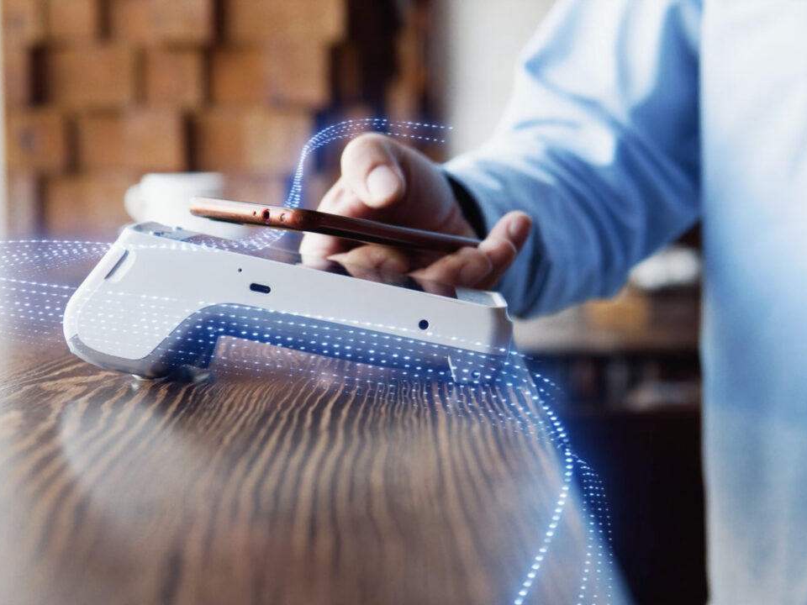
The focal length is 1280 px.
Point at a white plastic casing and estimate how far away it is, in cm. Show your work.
Position in the image: (266, 307)
Edge pixels: (73, 297), (508, 329)
Size in the image = √((508 - 73)² + (329 - 297)²) = 436 px
Physical size ≈ 17.5 cm
Distance = focal length × physical size / size in the image = 1280 × 17.5 / 436 = 51.4 cm
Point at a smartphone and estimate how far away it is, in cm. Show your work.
Position in the image: (327, 225)
Edge pixels: (189, 203), (479, 242)
Size in the image = √((479 - 189)² + (242 - 203)²) = 293 px
Physical size ≈ 12.0 cm
Distance = focal length × physical size / size in the image = 1280 × 12.0 / 293 = 52.4 cm
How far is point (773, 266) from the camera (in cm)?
70.6
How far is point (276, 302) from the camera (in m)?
0.51
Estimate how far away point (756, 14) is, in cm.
71.4
